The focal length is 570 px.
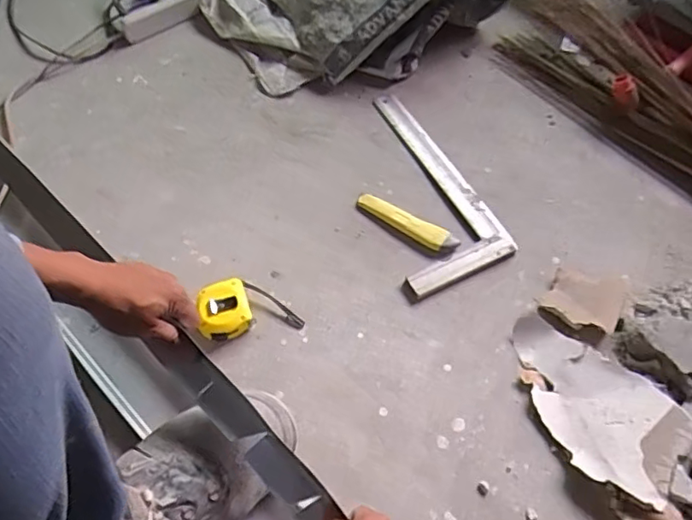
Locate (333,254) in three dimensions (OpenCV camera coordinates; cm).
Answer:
(-1.7, -0.8, 79.9)

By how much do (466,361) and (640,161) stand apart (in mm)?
441

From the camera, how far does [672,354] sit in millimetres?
681

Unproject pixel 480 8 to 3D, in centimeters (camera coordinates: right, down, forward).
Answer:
(25.8, -48.2, 109.3)

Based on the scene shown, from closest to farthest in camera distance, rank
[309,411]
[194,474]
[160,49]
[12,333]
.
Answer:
1. [12,333]
2. [194,474]
3. [309,411]
4. [160,49]

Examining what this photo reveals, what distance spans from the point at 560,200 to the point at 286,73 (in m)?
0.509

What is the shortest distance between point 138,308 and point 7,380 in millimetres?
315

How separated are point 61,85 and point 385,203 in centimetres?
60.0

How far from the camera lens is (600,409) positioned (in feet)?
2.156

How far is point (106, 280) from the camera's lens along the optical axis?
56.5 centimetres

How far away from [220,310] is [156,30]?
0.630 m

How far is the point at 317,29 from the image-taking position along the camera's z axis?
0.992m

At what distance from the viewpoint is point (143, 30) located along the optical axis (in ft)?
3.420

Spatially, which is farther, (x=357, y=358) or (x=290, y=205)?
(x=290, y=205)

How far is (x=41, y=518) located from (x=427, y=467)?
0.414 m

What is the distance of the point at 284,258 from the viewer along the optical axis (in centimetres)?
78.4

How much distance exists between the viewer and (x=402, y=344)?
725 millimetres

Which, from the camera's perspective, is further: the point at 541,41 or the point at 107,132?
the point at 541,41

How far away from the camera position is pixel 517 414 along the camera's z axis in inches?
26.65

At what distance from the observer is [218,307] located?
713 mm

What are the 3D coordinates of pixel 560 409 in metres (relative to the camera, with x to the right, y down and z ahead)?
(0.251, 0.175, 0.670)

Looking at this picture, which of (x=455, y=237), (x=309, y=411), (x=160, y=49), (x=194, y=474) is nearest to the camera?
(x=194, y=474)

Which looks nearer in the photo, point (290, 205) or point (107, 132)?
point (290, 205)
